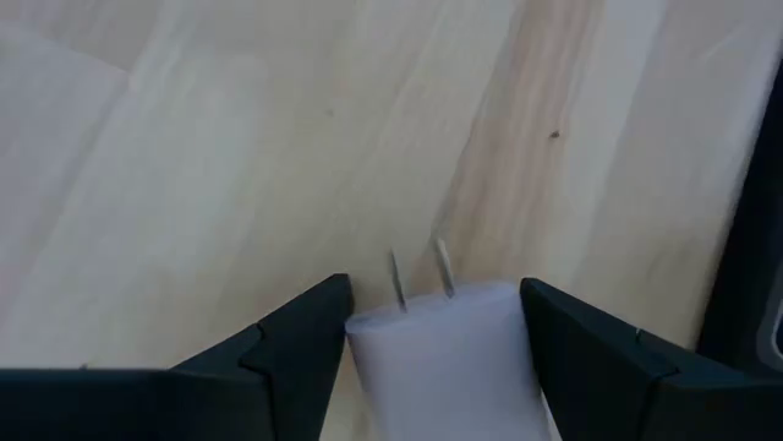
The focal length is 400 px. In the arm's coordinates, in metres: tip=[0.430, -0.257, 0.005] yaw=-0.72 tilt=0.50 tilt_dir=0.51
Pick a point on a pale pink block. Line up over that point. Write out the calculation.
Pale pink block: at (447, 349)
Going straight down, the gripper lands at: (431, 293)
Error right in the picture ≈ -0.003 m
Error up in the picture ≈ -0.010 m
Picture right, in the arm's axes = (cos(yaw), sin(yaw)) = (cos(-0.72), sin(-0.72)) = (0.752, -0.659)
Picture up, in the arm's axes = (-sin(yaw), cos(yaw)) = (0.659, 0.752)
Move = error right × picture right + error up × picture up = -0.003 × (0.752, -0.659) + (-0.010) × (0.659, 0.752) = (-0.009, -0.006) m
New position = tip + move = (0.430, -0.257) + (-0.009, -0.006) = (0.421, -0.263) m
Distance to move = √((-0.009)² + (-0.006)²) = 0.011 m
Lined up before the move (within 0.02 m)? 0.011 < 0.02, so yes
